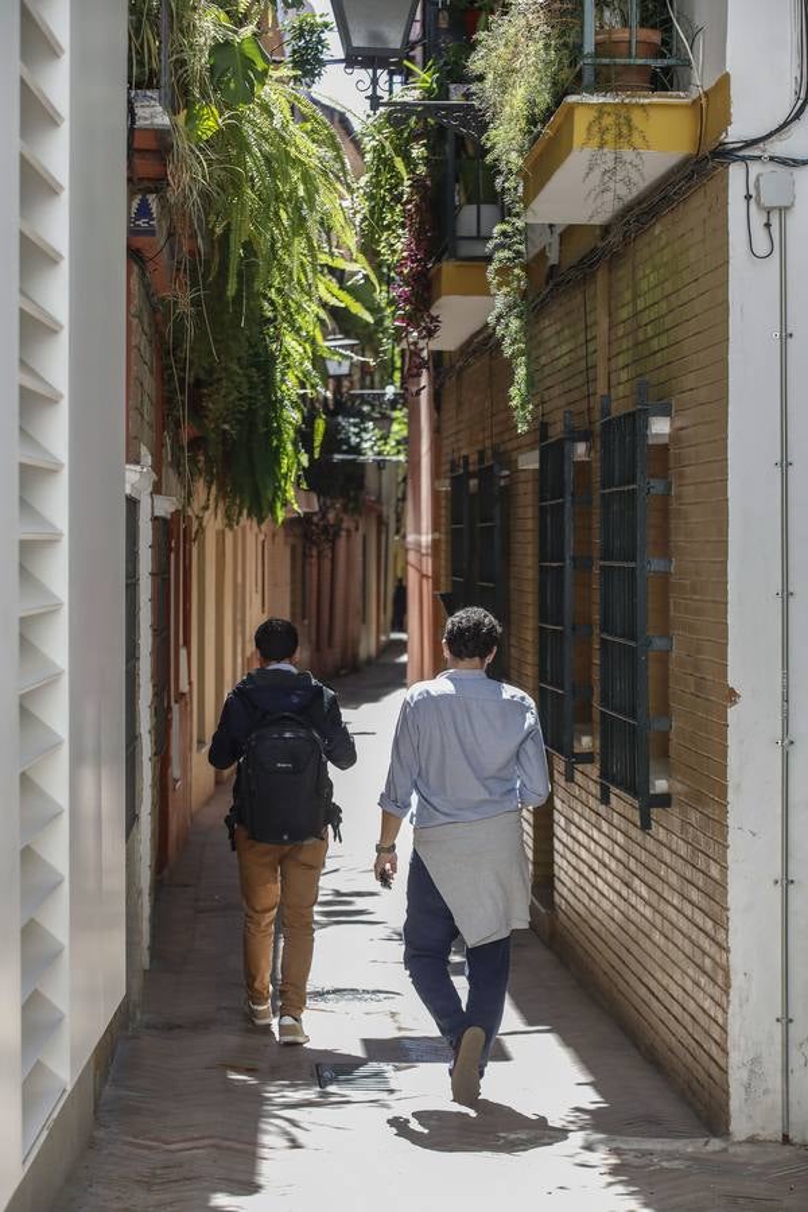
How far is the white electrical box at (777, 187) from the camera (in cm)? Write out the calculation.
Edges: (774, 167), (774, 211)
Actual size: about 14.8 cm
Size in pixels = 211 - 167 = 44 px
Focal length: about 1710 px
Distance = focal length * actual size / size in pixels = 1710 * 14.8 / 44 = 575.2 cm
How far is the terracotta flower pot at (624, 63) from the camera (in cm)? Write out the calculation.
Edges: (595, 45), (661, 45)
Actual size: about 25.5 cm
Size in pixels = 661 - 595 = 66 px
Distance = focal length * actual size / size in pixels = 1710 * 25.5 / 66 = 660.7 cm
